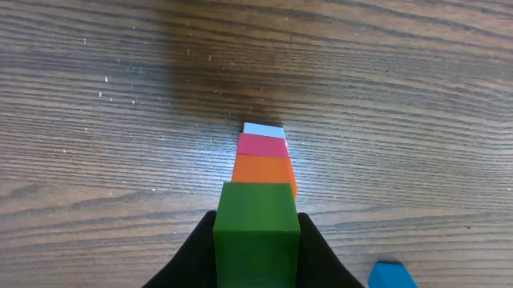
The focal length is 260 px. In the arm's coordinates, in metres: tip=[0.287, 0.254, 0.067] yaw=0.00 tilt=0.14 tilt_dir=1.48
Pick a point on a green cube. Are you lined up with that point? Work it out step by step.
Green cube: at (257, 232)
Going straight down, the gripper lands at: (256, 227)
Gap right in the picture ≈ 0.000 m
Gap up in the picture ≈ 0.013 m
Picture right, in the arm's axes = (cos(yaw), sin(yaw)) = (cos(0.00), sin(0.00)) = (1.000, 0.000)
Picture up, in the arm's axes = (-sin(yaw), cos(yaw)) = (0.000, 1.000)
Move = gap right * picture right + gap up * picture up = 0.000 * (1.000, 0.000) + 0.013 * (0.000, 1.000) = (0.000, 0.013) m
New position = tip + move = (0.287, 0.254) + (0.000, 0.013) = (0.287, 0.267) m
Length of the move = sqrt(0.000^2 + 0.013^2) = 0.013 m
Lined up (within 0.02 m)? 0.013 < 0.02, so yes
